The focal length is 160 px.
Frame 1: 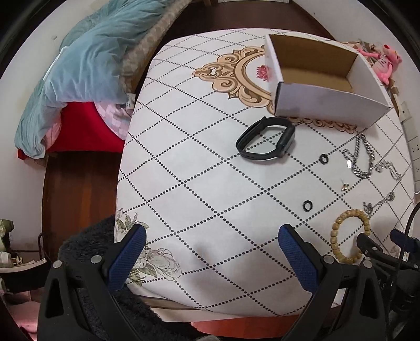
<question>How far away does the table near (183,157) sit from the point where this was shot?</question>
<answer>0.218 m</answer>
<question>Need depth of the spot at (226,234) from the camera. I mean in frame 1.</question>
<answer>0.184 m</answer>
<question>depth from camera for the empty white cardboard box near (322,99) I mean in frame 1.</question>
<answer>0.141 m</answer>
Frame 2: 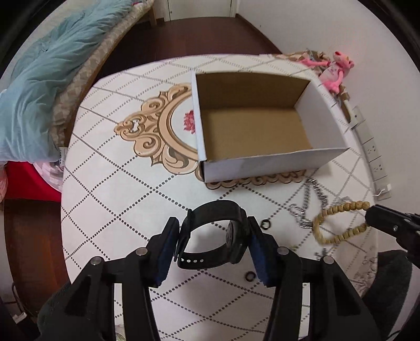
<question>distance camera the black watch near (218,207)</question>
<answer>0.108 m</answer>
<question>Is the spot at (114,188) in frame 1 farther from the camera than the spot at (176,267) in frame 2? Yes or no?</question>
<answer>yes</answer>
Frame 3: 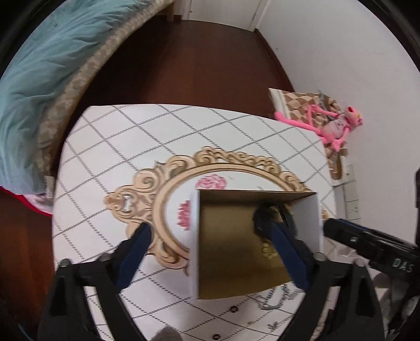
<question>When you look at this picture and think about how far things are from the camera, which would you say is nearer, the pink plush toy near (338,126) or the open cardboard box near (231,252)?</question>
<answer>the open cardboard box</answer>
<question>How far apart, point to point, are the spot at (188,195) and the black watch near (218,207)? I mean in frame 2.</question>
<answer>0.089 m</answer>
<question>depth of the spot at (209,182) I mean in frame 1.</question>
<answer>0.202 m</answer>
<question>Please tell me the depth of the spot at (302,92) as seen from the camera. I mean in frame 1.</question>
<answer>0.140 m</answer>
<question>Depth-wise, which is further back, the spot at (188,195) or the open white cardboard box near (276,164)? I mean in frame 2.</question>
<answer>the spot at (188,195)</answer>
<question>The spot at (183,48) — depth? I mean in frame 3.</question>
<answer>0.989 m</answer>
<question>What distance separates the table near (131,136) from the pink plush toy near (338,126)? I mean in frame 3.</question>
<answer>0.793 m</answer>
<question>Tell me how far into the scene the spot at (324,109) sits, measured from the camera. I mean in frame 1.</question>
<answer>0.159 m</answer>
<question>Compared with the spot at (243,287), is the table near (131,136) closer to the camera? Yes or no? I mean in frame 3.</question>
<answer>no</answer>
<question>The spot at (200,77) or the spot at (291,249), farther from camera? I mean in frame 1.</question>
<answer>the spot at (200,77)</answer>
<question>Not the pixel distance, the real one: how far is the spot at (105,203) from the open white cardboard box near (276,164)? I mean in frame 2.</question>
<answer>0.219 m</answer>
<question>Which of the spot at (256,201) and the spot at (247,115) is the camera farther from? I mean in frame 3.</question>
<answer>the spot at (247,115)</answer>
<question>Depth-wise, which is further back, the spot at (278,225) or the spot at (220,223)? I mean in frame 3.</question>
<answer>the spot at (220,223)</answer>
